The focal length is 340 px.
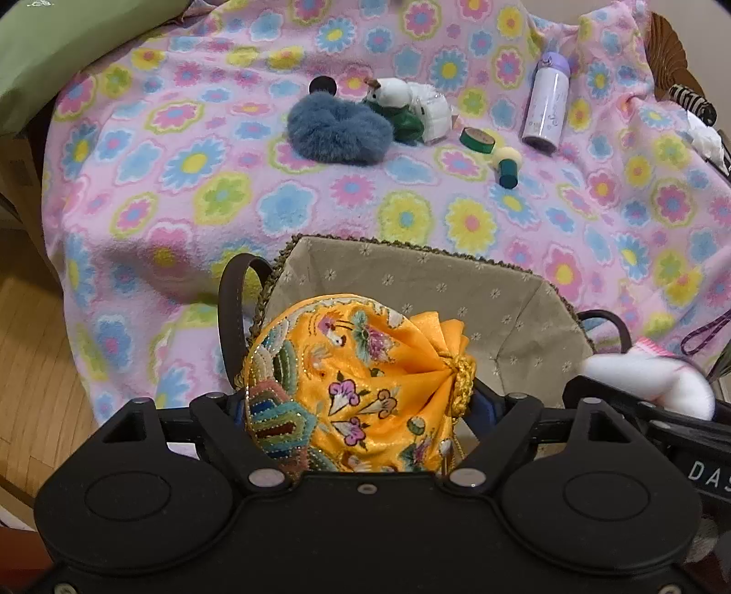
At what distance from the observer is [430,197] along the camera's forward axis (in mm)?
303

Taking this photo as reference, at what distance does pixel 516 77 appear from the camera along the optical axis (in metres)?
0.446

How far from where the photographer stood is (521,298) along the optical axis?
28.8 cm

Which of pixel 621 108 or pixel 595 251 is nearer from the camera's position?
pixel 595 251

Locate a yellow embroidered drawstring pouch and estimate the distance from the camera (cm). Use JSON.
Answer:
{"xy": [357, 389], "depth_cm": 9.6}

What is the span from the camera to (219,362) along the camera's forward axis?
0.239 m

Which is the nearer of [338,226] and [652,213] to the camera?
[338,226]

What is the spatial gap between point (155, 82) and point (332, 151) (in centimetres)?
29.8

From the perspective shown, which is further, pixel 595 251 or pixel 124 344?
pixel 595 251

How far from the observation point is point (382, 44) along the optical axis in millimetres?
420

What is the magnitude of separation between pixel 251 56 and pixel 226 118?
17.8 cm

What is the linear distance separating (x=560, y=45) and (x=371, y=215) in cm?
55.3

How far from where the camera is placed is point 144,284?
25.1 centimetres

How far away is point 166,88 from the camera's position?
1.095 ft

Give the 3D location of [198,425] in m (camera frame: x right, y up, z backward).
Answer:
(-0.046, -0.035, -0.080)

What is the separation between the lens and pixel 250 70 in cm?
40.0

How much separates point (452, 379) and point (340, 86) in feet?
1.610

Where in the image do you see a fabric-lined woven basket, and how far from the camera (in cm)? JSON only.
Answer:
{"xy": [411, 249], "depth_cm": 27.0}

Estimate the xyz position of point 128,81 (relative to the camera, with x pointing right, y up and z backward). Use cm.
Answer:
(-31.8, 28.7, -29.3)
